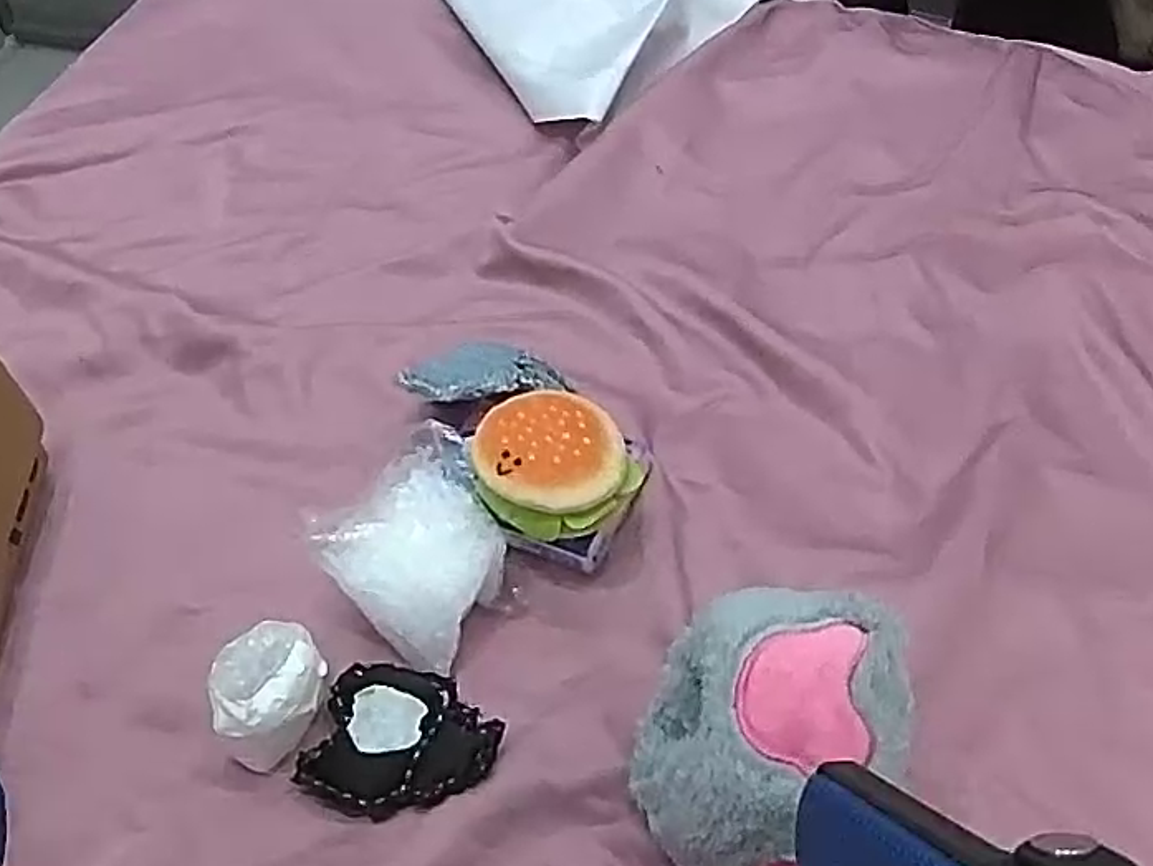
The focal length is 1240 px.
In Hebrew reading order, which of the plush toy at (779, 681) or the hamburger plush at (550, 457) would be read first? -> the plush toy
If paper is unrolled rightward across the image from beyond both, which of the plush toy or the hamburger plush vanishes under it second? -> the plush toy
